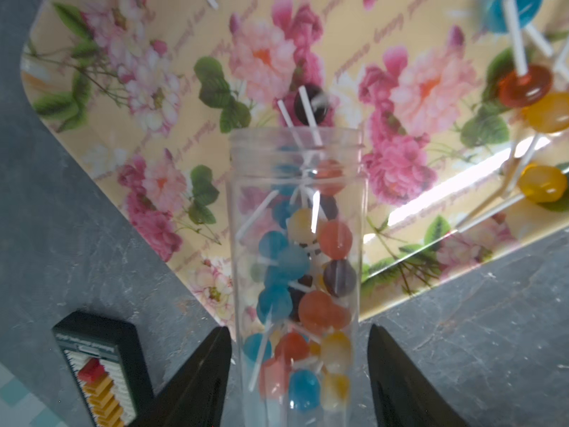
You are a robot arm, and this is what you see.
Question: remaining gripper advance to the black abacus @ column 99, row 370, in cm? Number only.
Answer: 5.5

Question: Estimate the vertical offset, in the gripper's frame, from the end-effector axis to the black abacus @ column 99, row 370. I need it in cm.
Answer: down by 11.1

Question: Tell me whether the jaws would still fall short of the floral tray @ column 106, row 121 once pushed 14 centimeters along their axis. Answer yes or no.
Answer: no

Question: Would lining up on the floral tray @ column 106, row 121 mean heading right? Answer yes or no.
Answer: no

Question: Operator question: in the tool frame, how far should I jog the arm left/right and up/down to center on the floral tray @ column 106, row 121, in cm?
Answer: left by 10.8 and up by 6.8

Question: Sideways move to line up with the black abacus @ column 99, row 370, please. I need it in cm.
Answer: left by 16.1

